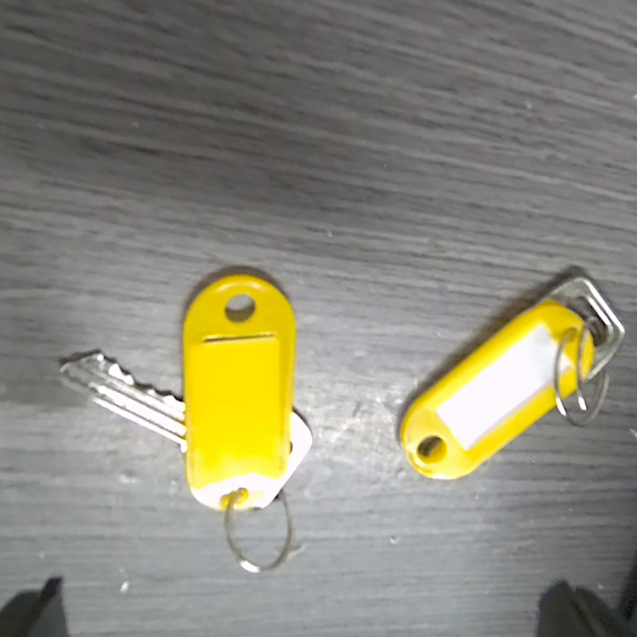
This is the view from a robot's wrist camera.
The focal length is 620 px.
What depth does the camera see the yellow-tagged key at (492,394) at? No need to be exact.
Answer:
It's roughly 14 cm from the lens.
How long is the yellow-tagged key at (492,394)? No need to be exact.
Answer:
Maybe 6 cm.
